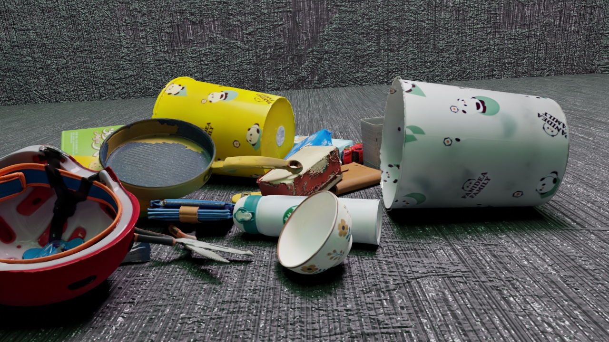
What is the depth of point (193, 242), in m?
0.627
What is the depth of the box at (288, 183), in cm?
81.1
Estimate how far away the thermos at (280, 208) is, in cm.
66.3
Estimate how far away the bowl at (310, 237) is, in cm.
57.5
